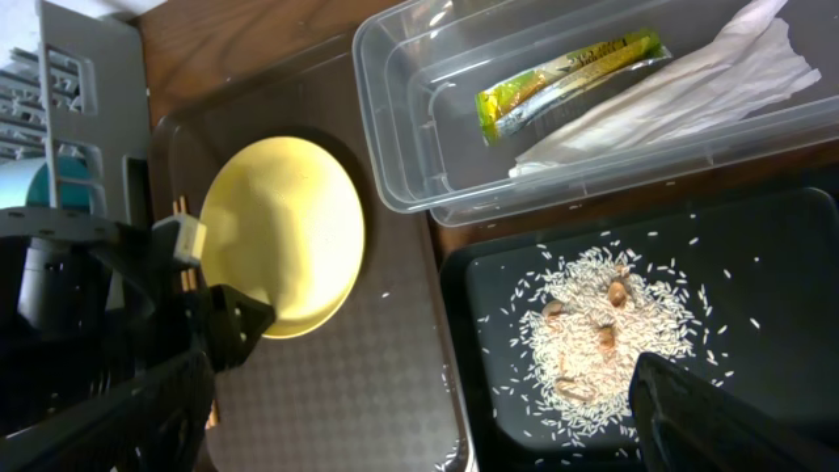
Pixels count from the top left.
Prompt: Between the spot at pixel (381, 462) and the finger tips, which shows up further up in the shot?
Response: the finger tips

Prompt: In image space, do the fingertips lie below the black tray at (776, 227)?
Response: yes

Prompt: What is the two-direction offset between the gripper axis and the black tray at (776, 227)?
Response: 9.3 inches right, then 1.6 inches down

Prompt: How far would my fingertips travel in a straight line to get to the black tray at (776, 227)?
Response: approximately 11.9 inches

